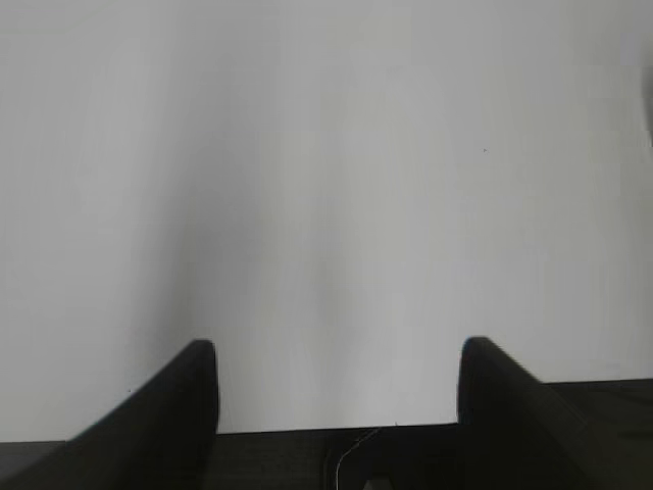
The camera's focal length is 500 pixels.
**Question:** How far does pixel (4, 235) lie from the point of view of this shot?
**Answer:** The camera is 0.363 meters from pixel (4, 235).

**Question:** How far off is pixel (4, 235) from pixel (288, 273)?
**Answer:** My estimate is 0.206 meters.

**Question:** Pixel (89, 344) — depth?
**Answer:** Estimated at 0.343 meters.

**Question:** Find the distance between pixel (288, 273) and the camera.
**Answer:** 0.352 meters or so.

**Question:** If you stretched a string from pixel (457, 266) straight to pixel (71, 350), how long would it be?
**Answer:** Around 0.270 meters.

**Question:** Depth reading at pixel (27, 148)?
**Answer:** About 0.375 meters from the camera.

